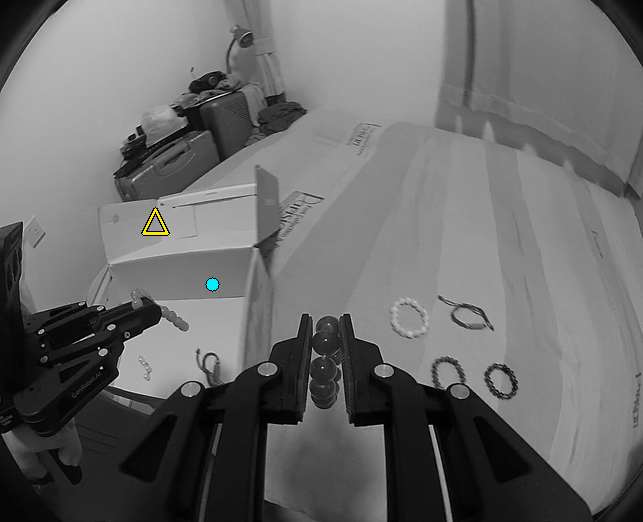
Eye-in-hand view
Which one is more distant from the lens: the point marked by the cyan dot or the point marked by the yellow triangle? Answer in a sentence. Comparing how far the point marked by the cyan dot and the point marked by the yellow triangle are from the camera, the farther is the point marked by the yellow triangle.
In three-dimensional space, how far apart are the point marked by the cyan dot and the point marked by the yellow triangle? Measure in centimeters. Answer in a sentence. The distance of the point marked by the cyan dot from the point marked by the yellow triangle is about 31.2 cm.
